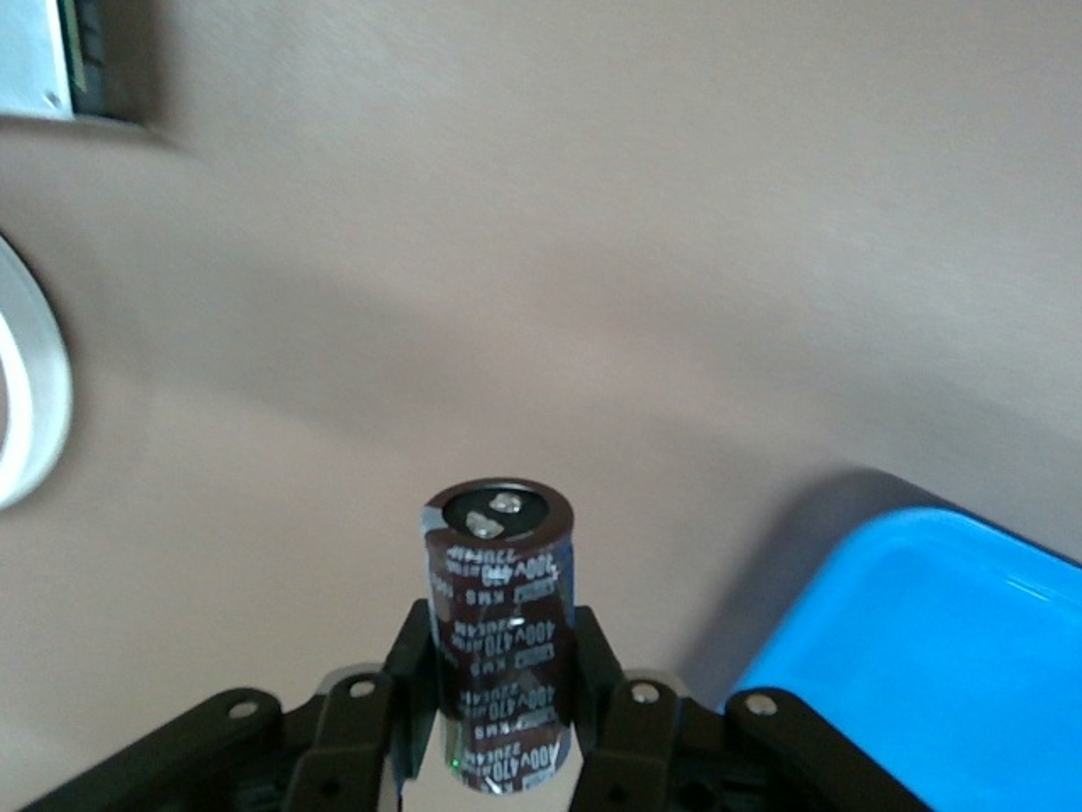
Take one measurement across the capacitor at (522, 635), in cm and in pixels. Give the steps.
True size ≈ 2.7 cm
Opposite edges: (433, 637), (574, 634)
Apparent size = √((574 - 433)² + (637 - 634)²) = 141 px
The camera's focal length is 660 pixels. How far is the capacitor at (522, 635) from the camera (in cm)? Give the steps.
Depth = focal length × true size / apparent size = 660 × 2.7 / 141 = 12.6 cm
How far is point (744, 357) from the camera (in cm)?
26.6
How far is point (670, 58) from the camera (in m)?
0.231
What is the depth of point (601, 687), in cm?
12.0
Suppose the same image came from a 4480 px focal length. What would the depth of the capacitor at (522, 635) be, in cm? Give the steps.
Depth = focal length × true size / apparent size = 4480 × 2.7 / 141 = 85.8 cm
